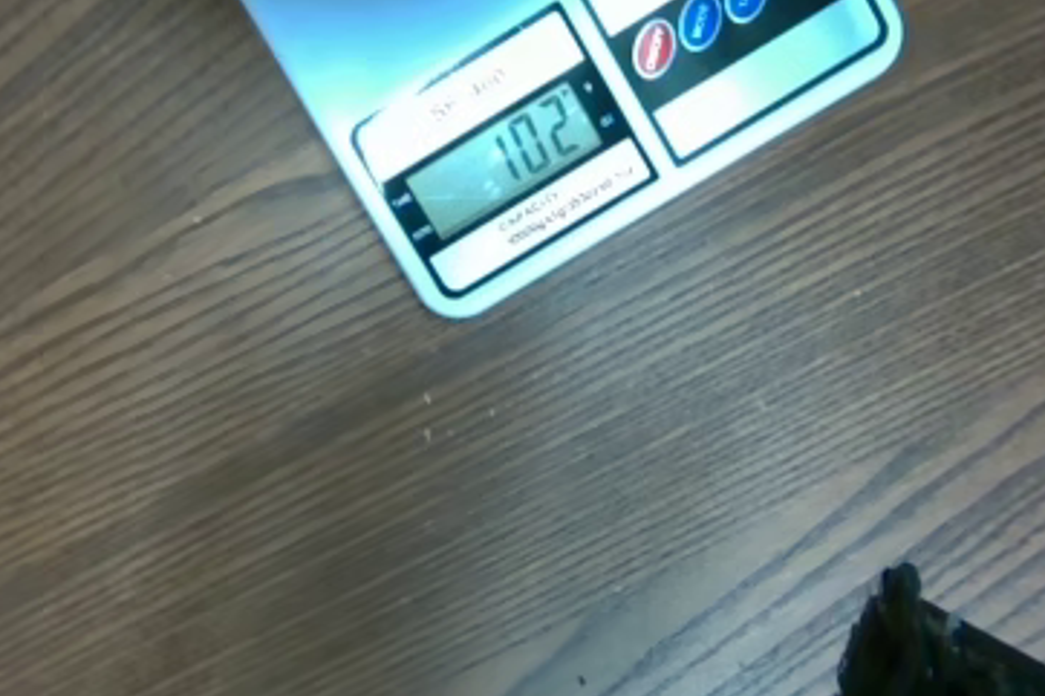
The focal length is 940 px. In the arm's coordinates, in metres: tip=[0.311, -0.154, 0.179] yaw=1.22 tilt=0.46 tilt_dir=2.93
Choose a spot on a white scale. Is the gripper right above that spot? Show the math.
White scale: at (544, 79)
Spot straight below the gripper: (455, 414)
Error right in the image ~ 0.023 m
Error up in the image ~ 0.095 m
Image right, in the arm's axes = (cos(yaw), sin(yaw)) = (cos(1.22), sin(1.22)) = (0.344, 0.939)
Image up, in the arm's axes = (-sin(yaw), cos(yaw)) = (-0.939, 0.344)
Move = error right * image right + error up * image up = 0.023 * (0.344, 0.939) + 0.095 * (-0.939, 0.344) = (-0.081, 0.054) m
New position = tip + move = (0.311, -0.154) + (-0.081, 0.054) = (0.230, -0.100) m
Length of the move = sqrt((-0.081)**2 + 0.054**2) = 0.097 m
Lined up (within 0.02 m)? 0.097 >= 0.02, so no
